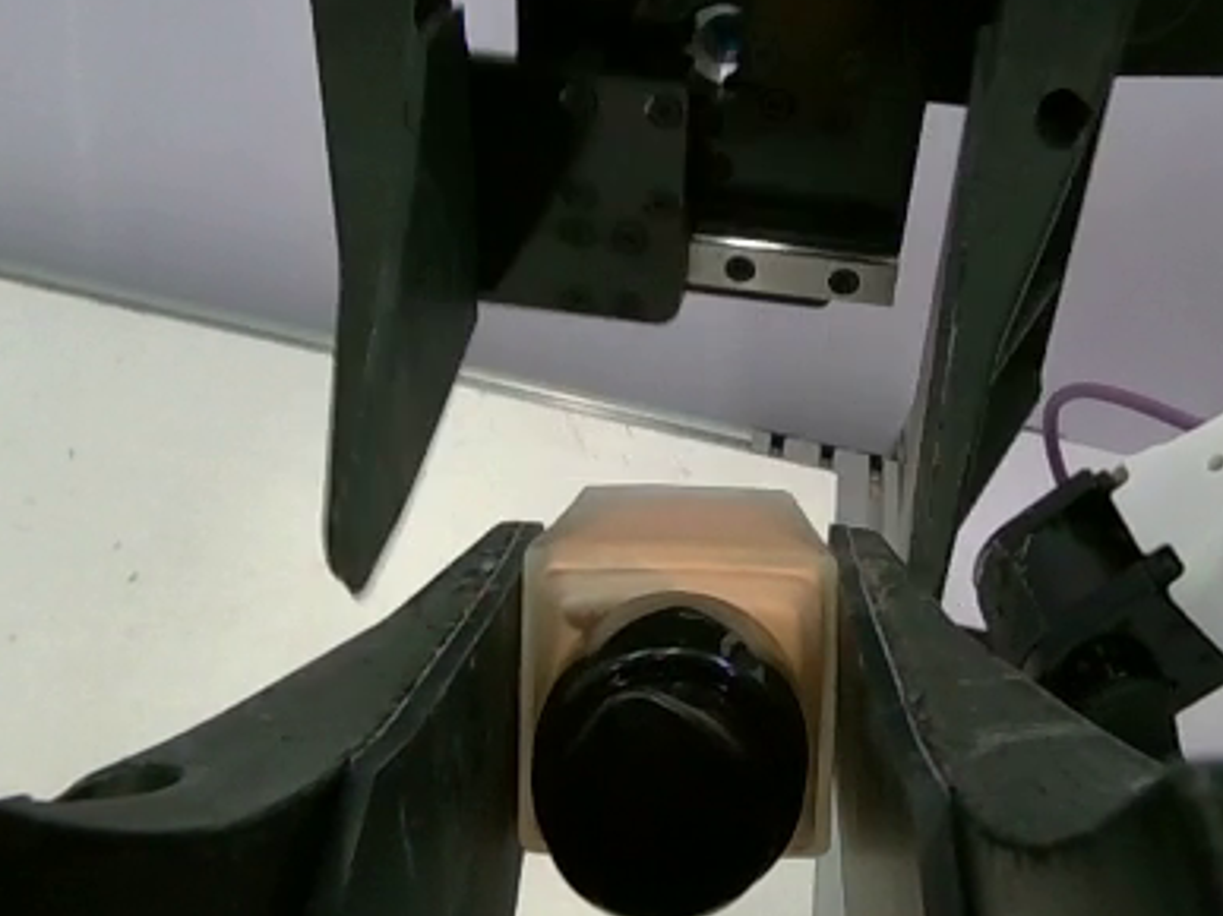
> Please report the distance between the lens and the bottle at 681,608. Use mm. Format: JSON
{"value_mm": 121}
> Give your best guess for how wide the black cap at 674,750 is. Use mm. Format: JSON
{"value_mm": 27}
